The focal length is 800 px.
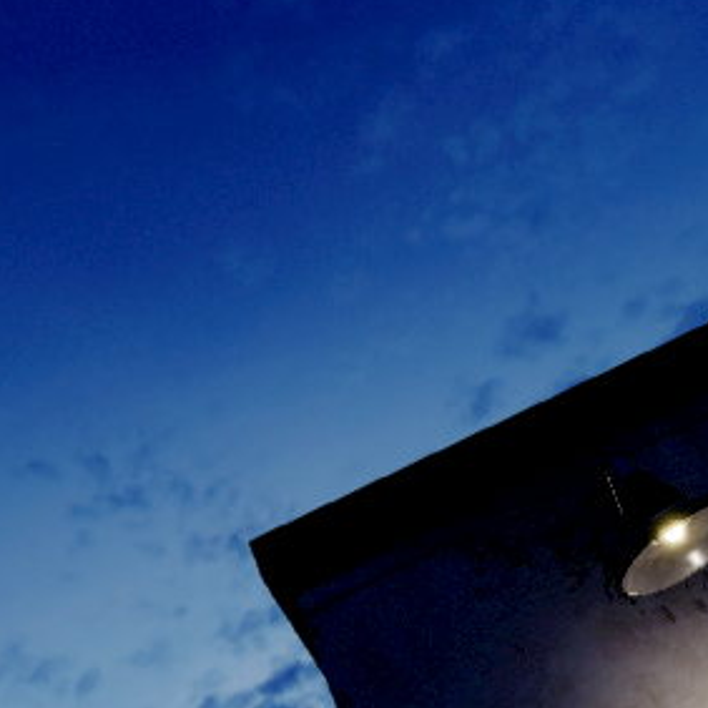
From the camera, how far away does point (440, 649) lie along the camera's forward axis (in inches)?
116

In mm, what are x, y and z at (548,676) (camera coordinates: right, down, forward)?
(673, 1109, 2805)

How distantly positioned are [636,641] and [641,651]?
0.12 feet

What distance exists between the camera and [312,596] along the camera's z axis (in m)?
3.16

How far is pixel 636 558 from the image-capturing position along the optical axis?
2363 millimetres

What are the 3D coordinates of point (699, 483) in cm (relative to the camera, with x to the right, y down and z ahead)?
(135, 50, 314)

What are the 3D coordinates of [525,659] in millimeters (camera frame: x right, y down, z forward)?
(606, 1069, 2856)

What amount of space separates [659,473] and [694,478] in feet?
0.42

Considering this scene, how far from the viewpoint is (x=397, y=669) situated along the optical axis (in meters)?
2.92

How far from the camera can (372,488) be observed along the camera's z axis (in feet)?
10.9

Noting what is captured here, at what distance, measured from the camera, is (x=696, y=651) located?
2.76 metres

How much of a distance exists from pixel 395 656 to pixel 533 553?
647mm

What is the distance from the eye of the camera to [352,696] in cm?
289

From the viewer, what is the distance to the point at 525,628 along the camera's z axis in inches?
115

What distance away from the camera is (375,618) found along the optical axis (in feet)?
10.0
